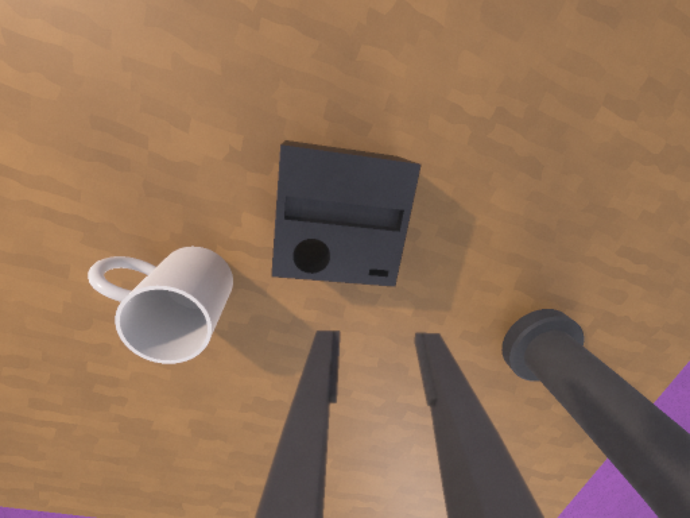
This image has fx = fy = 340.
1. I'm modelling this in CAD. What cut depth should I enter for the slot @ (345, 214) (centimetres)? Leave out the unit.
1.1
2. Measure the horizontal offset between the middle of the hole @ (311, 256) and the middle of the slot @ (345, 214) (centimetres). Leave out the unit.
4.1
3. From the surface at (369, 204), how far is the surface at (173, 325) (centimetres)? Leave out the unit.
20.8
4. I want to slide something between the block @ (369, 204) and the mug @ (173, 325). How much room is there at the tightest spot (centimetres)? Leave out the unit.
5.2
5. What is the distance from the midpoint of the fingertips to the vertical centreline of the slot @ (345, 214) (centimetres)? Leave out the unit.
0.8
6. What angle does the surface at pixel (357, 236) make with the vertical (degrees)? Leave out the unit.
90
